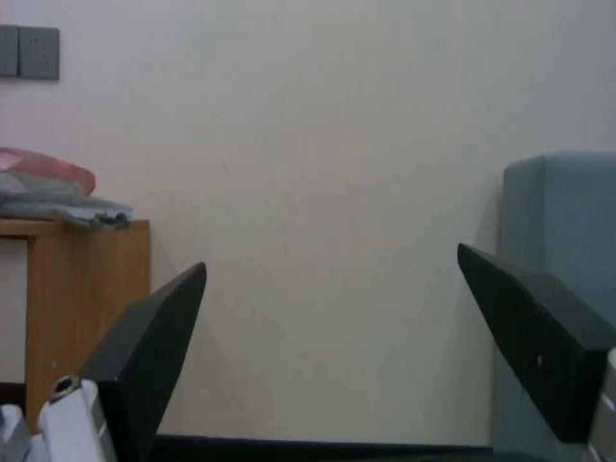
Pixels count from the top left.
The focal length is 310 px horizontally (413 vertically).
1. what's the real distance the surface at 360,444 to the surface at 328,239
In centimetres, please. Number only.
39.3
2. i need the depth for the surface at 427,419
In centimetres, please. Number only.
77.7
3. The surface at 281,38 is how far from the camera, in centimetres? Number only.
73.5
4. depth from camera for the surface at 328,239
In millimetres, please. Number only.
754
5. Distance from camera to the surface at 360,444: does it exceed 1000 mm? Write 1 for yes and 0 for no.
0
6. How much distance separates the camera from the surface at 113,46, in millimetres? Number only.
727
